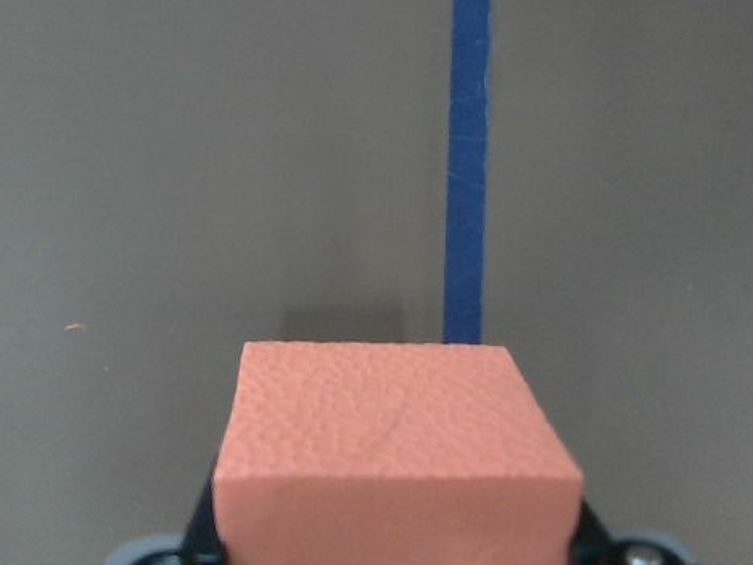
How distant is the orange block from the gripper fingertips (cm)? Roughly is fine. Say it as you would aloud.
five centimetres

